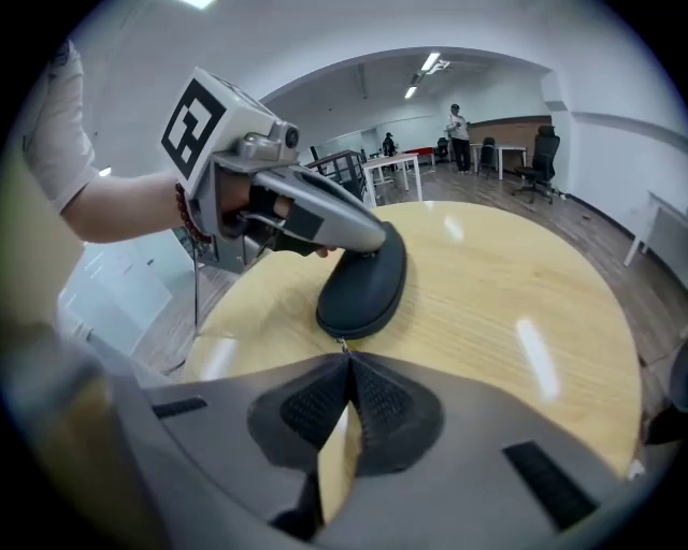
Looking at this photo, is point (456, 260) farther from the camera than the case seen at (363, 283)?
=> Yep.
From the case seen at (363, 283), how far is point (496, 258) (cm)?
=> 18.1
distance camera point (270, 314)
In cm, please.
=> 20.4
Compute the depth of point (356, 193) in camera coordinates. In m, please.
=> 2.245
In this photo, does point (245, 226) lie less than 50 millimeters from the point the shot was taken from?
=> Nope.
